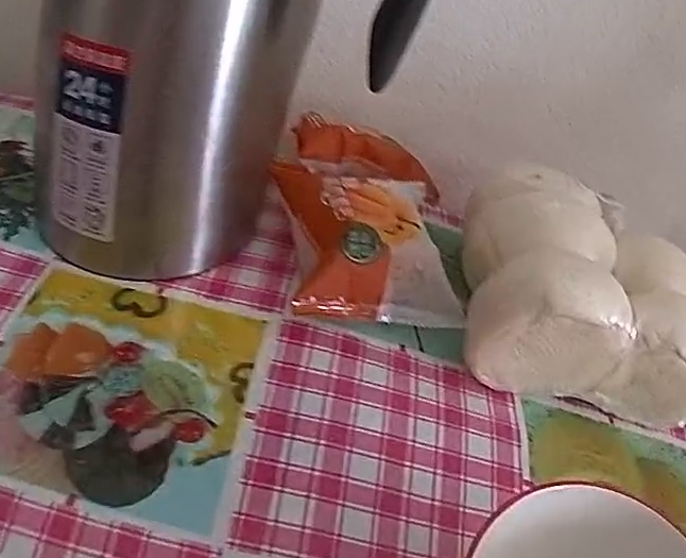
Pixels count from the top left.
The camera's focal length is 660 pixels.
In this image, the depth of the point at [593, 157] is roughly 42 centimeters.
The real-world distance between the point at [137, 523] and the point at [103, 348] is approximately 9 centimeters.
The distance of the point at [593, 157] from the point at [80, 207] is about 32 centimeters.
The point at [137, 523] lies at roughly 22 centimeters from the camera.
The picture puts the point at [103, 348] at a depth of 27 centimeters.
Out of the point at [132, 130] and the point at [393, 86], the one further from the camera is the point at [393, 86].
The straight-line distance between the point at [132, 130] and the point at [393, 86] is 20 centimeters.
The estimated depth of the point at [556, 466] from the camera is 29 centimeters.
